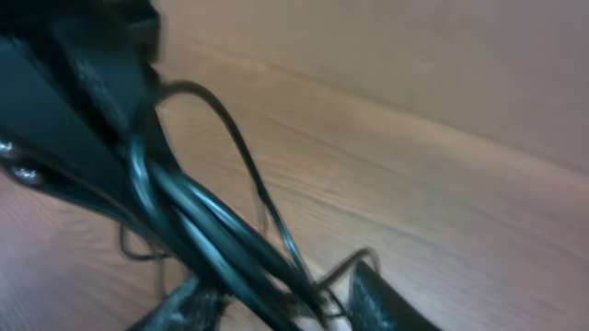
**What's the distance to the surface at (348, 239) from the camera position, in cm? Leave out the unit.**
44.5

**is the surface at (314, 19) behind the surface at (464, 65) depth-wise
Reply YES or NO.**
YES

**distance from camera to the surface at (155, 278), in cm? Leave out the unit.**
43.0

**Taking the surface at (90, 309) as the reference, how far behind it is the surface at (508, 158) in depth, in cm? Leave out the unit.**
10.6

**What's the camera's distance to the surface at (292, 188), in cm? Leave out the unit.**
51.1

**In the actual world, the surface at (90, 309) is how far from the surface at (292, 188), in cm? Leave out the unit.**
33.6

**I want to know how far the surface at (464, 65) is from the surface at (314, 19). (Unit: cm) Leave out the unit.**
29.6

**Can you estimate how far the surface at (348, 239) is from the surface at (508, 158), in cm? Leave out the unit.**
32.4

